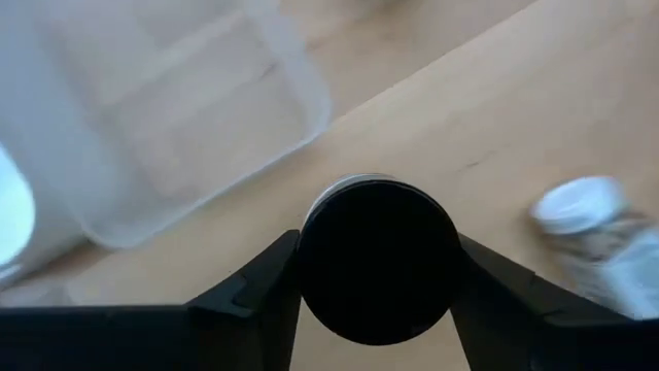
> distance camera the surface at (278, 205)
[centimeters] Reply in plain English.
Along the camera's viewing axis, the surface at (278, 205) is 22.9 cm out.
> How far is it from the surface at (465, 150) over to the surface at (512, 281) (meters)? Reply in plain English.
The surface at (465, 150) and the surface at (512, 281) are 0.181 m apart.
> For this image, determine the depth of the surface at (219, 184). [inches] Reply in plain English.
The surface at (219, 184) has a depth from the camera of 8.9 in.
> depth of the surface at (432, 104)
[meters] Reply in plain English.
Seen from the camera, the surface at (432, 104) lies at a depth of 0.233 m.
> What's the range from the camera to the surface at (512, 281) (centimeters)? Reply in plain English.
The z-distance from the camera to the surface at (512, 281) is 7.0 cm.
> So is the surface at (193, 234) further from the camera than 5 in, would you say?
yep
